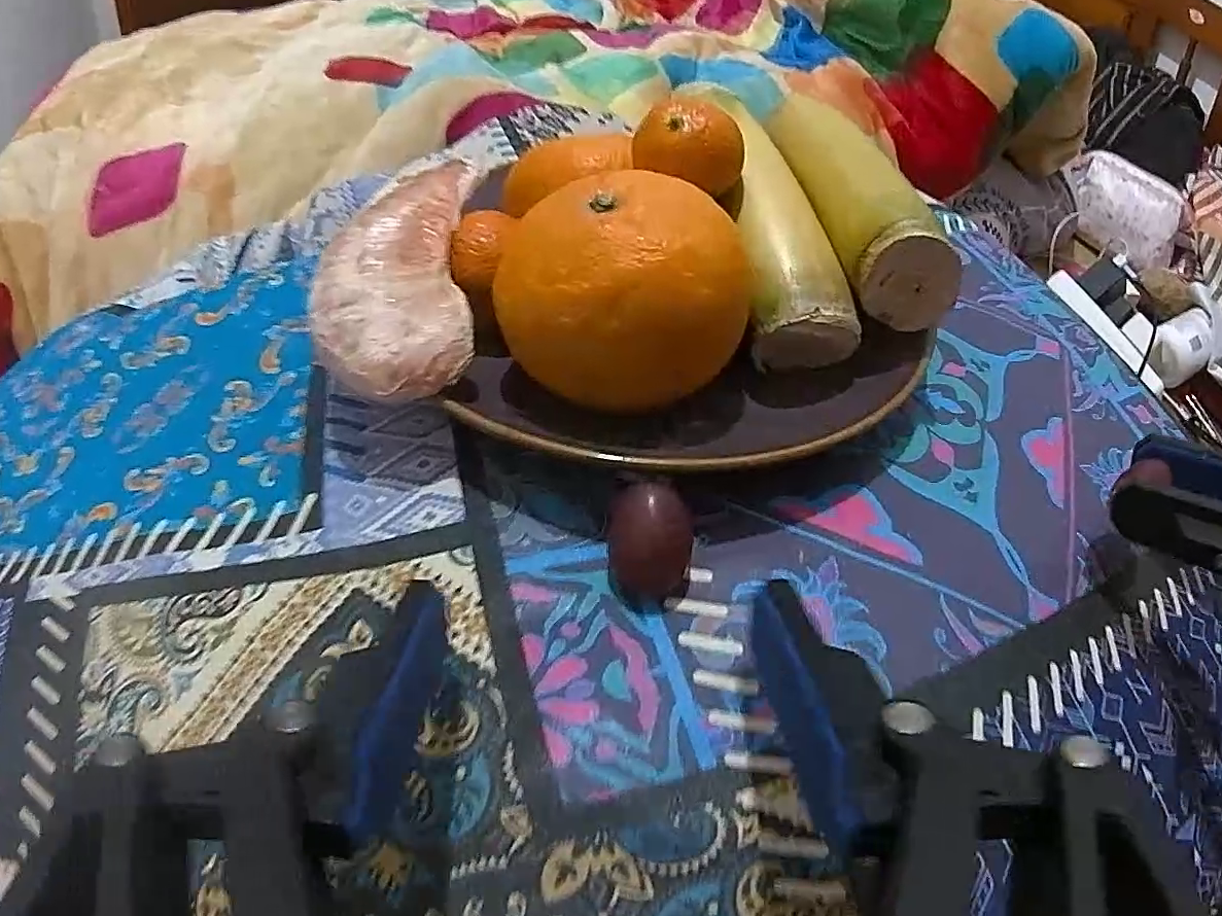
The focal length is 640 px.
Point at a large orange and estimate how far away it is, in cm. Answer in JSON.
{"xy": [625, 277], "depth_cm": 13.7}
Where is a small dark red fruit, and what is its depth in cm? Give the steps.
Location: (648, 532)
Edge pixels: (650, 482), (650, 599)
Size in the image = 599 - 482 = 117 px
True size ≈ 2.7 cm
Distance = focal length × true size / size in the image = 640 × 2.7 / 117 = 14.8 cm
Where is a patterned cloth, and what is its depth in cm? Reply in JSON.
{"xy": [573, 913], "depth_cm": 9.6}
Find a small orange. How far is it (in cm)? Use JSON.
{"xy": [688, 137], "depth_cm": 16.4}
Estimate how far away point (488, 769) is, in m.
0.117
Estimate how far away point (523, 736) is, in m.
0.122
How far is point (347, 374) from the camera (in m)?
0.151
